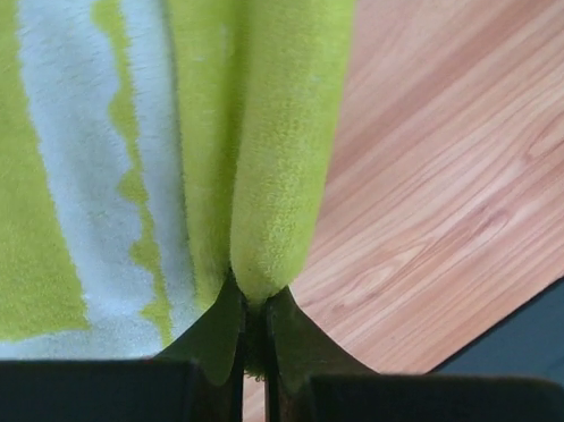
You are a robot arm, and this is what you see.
* **the spot at (x=60, y=31) distance from viewpoint (metres):** 0.11
* **depth difference (the spot at (x=563, y=264) farther than the spot at (x=552, y=64)) (metres):** 0.05
* **lens-to-towel at pixel (x=61, y=117) distance (metres):** 0.12
* **the spot at (x=42, y=5)-to-spot at (x=367, y=259) depth gap (metres):** 0.07
* **sensor-to-spot at (x=137, y=256) distance (metres):** 0.15
* **depth to the spot at (x=451, y=344) (metres):** 0.22
* **distance the towel at pixel (x=61, y=117) to the spot at (x=563, y=264) (metres):** 0.21
